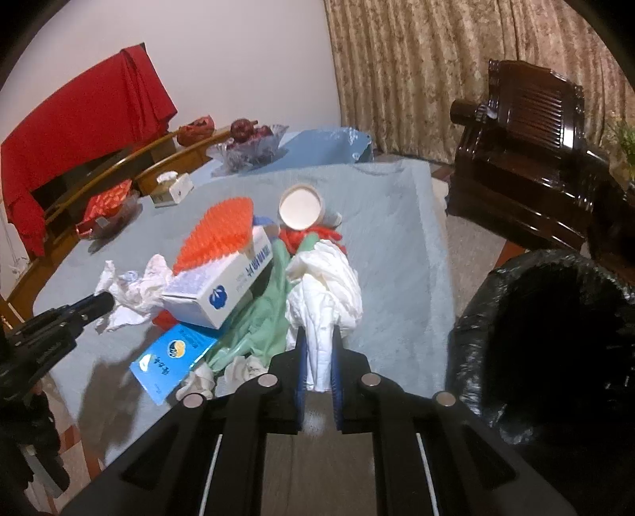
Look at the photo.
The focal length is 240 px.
Give the depth of the white tissue wad at pixel (x=326, y=293) relative to the camera. No need to be exact. Don't use digits.
five inches
From this photo, how wide is the paper cup at pixel (x=300, y=206)? No need to be exact. Don't use digits.
two inches
Compute the depth of the paper cup at pixel (x=300, y=206) in camera coordinates. No need to be exact. Don't use digits.
ten inches
